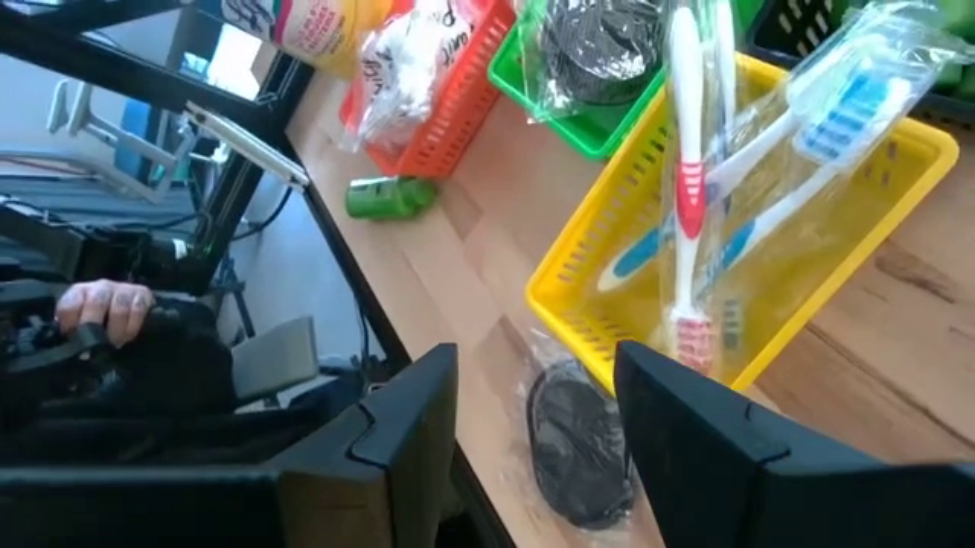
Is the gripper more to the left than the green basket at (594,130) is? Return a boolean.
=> true
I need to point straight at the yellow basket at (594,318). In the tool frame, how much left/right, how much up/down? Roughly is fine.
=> The in-plane displacement from the gripper axis to the yellow basket at (594,318) amounts to 44 mm right and 65 mm down.
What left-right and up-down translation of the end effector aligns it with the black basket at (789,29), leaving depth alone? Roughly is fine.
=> 119 mm right and 81 mm up, then it's aligned.
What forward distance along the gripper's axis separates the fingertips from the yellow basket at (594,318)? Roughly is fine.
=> About 155 mm along the axis.
